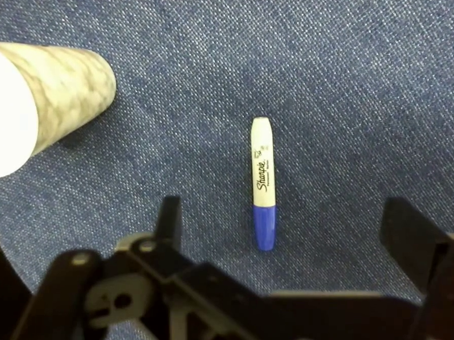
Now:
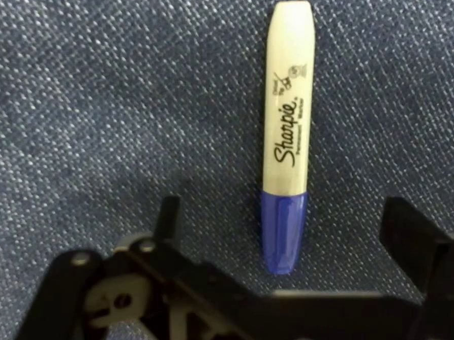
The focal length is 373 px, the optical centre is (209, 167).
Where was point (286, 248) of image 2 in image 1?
[267, 235]
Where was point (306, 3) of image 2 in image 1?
[266, 118]
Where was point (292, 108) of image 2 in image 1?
[263, 164]
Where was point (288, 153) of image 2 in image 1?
[263, 185]
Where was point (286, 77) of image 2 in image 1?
[259, 150]
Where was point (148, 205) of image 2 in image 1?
[197, 211]
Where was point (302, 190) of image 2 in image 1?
[273, 204]
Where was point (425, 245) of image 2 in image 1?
on the gripper
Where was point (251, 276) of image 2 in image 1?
[252, 253]
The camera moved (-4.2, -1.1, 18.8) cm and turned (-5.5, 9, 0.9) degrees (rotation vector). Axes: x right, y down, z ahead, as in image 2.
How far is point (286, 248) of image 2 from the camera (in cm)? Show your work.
In image 1: (267, 235)
Lens distortion: small
Without the rotation = (267, 235) rotated by (5.5, -9, -0.9) degrees = (208, 197)
Parallax in x = 208 - 286 = -78 px
Pixels from centre = 208 - 209 = -1 px
Depth = (focal length × move right - pixels from centre × move ahead) / parallax = (373 × (-4.2) - (-1) × 18.8) / (-78) = (-1566.6 - (-18.8)) / (-78) = -1547.8 / (-78) = 19.8 cm
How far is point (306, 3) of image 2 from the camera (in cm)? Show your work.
In image 1: (266, 118)
Lens distortion: small
Without the rotation = (266, 118) rotated by (5.5, -9, -0.9) degrees = (206, 81)
Parallax in x = 206 - 306 = -100 px
Pixels from centre = 206 - 209 = -3 px
Depth = (focal length × move right - pixels from centre × move ahead) / parallax = (373 × (-4.2) - (-3) × 18.8) / (-100) = (-1566.6 - (-56.4)) / (-100) = -1510.2 / (-100) = 15.1 cm
